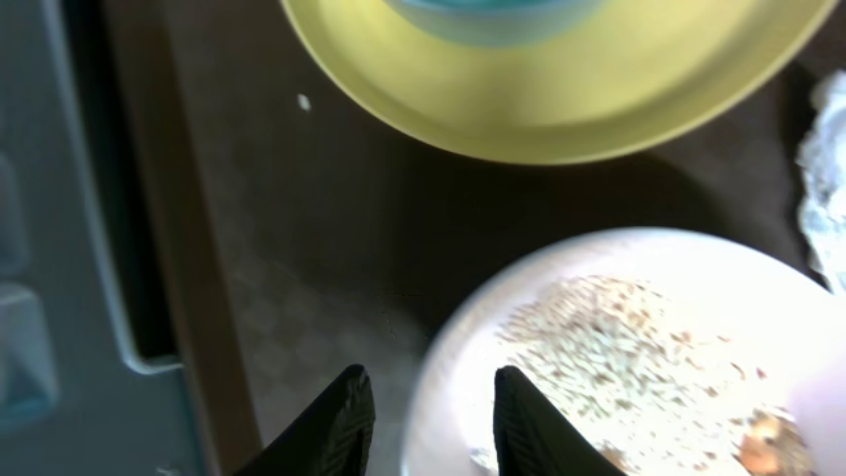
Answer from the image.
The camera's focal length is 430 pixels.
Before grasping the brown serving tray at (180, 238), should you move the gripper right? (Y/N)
N.
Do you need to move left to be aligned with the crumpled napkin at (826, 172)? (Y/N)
N.
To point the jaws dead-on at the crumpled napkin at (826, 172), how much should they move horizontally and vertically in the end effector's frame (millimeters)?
119 mm right / 35 mm up.
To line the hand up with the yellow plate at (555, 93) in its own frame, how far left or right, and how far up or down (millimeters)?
44 mm right / 53 mm up.
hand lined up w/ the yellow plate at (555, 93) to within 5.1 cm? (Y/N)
N.
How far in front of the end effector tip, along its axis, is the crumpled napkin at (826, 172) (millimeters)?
51 mm.
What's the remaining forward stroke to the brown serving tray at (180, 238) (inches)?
3.0 in.
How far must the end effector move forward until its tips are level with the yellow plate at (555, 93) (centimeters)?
8.0 cm.
